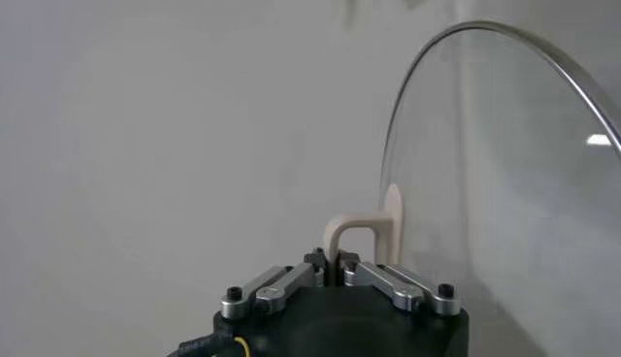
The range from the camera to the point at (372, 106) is 54.5 cm.
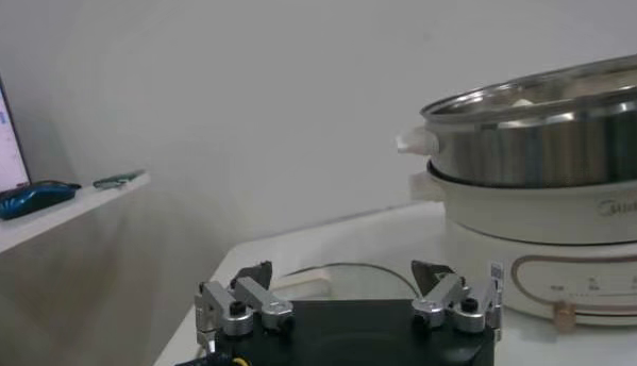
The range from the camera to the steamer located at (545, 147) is 28.7 cm.
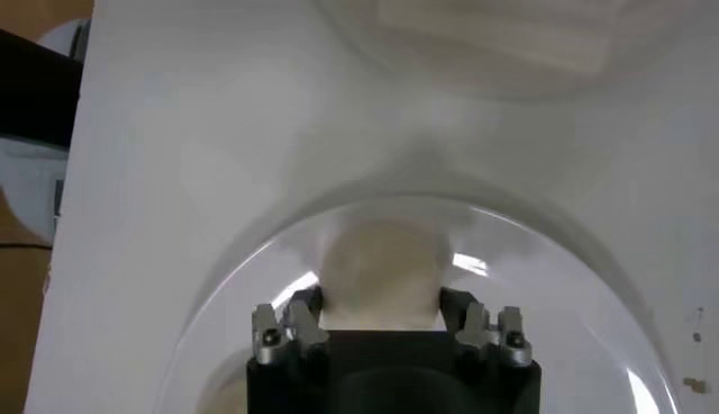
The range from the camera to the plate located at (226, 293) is 23.8 cm.
